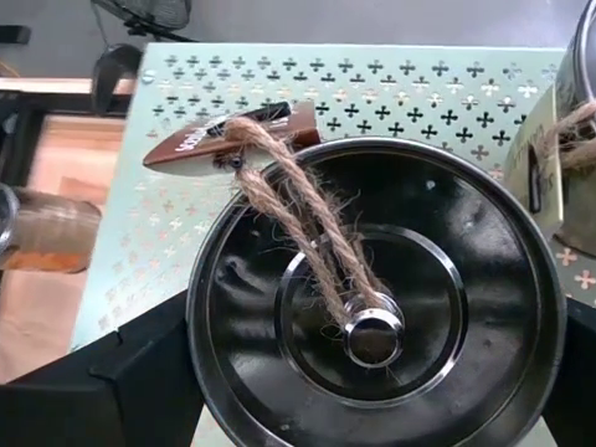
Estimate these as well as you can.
Right now, the round tin @ [375, 309] is 2.6 cm from the gripper tips.
